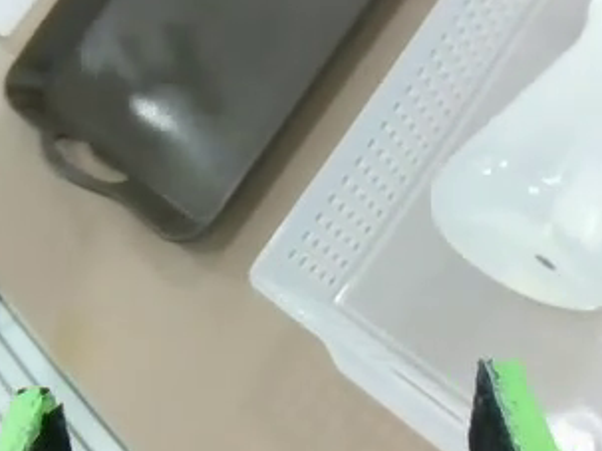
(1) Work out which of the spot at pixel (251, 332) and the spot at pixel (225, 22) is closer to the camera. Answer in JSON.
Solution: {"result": "spot at pixel (251, 332)"}
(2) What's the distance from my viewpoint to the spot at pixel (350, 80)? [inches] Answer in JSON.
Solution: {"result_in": 18.3}
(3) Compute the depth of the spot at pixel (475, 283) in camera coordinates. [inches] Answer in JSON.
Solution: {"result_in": 15.3}
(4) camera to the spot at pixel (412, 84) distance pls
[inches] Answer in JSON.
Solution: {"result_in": 14.8}
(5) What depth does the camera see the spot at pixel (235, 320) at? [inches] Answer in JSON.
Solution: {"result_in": 17.7}
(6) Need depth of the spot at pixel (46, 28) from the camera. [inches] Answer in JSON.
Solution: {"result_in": 23.1}
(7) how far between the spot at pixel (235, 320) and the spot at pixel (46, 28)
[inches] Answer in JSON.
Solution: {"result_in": 12.8}
